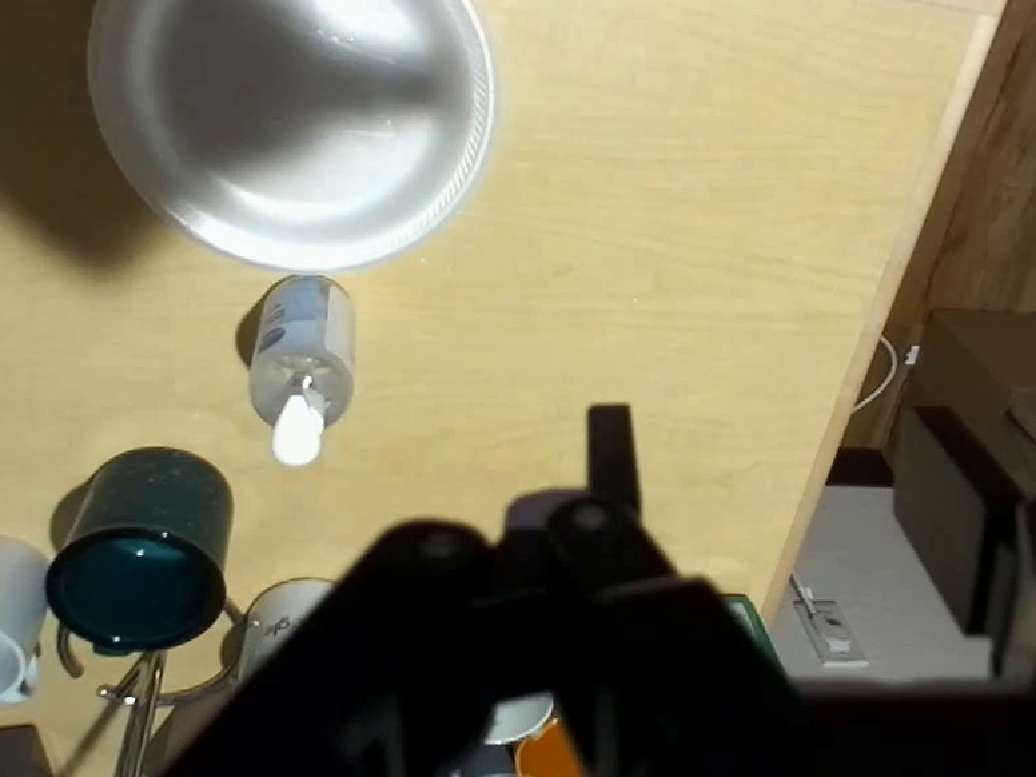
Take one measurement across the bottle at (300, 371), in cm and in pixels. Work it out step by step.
Real size ≈ 5.5 cm
Edges: (250, 371), (351, 371)
Size in the image = 351 − 250 = 101 px
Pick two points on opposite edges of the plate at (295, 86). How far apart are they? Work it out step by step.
Real size ≈ 22.2 cm
Edges: (88, 80), (493, 80)
Size in the image = 493 − 88 = 405 px
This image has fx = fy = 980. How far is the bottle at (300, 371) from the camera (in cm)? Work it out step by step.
Distance from the camera = focal length × real size / size in the image = 980 × 5.5 / 101 = 53.4 cm
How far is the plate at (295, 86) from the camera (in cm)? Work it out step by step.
Distance from the camera = focal length × real size / size in the image = 980 × 22.2 / 405 = 53.7 cm
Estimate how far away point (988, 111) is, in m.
1.586
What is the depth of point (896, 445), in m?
1.897
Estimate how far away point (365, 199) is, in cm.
60.2
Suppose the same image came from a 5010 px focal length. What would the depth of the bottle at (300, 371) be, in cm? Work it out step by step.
Distance from the camera = focal length × real size / size in the image = 5010 × 5.5 / 101 = 272.8 cm
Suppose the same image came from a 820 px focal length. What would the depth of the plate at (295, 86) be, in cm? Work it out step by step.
Distance from the camera = focal length × real size / size in the image = 820 × 22.2 / 405 = 44.9 cm
